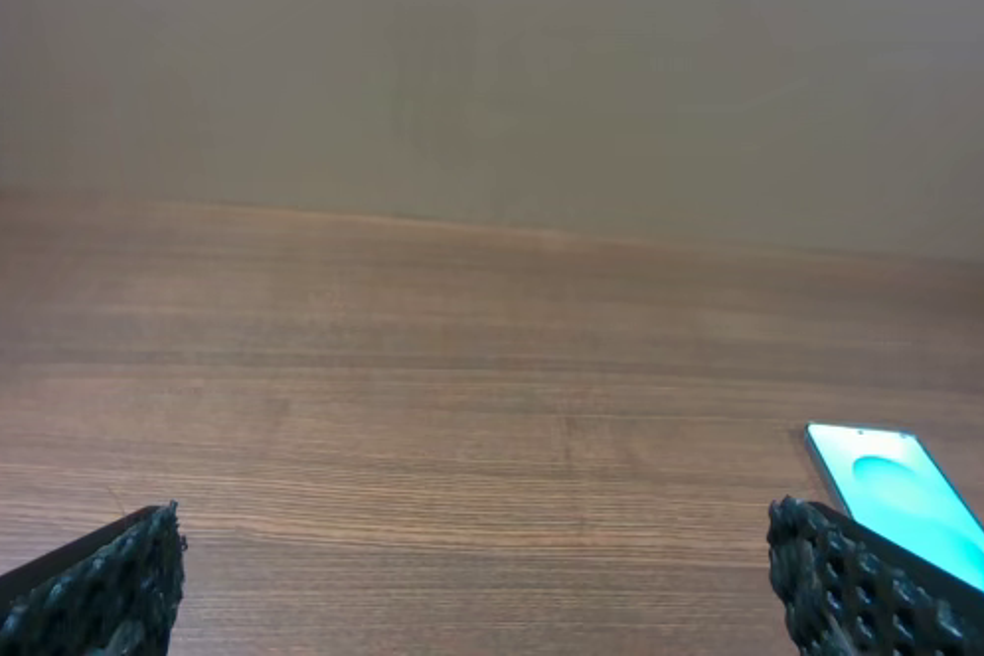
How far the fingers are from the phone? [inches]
13.6 in
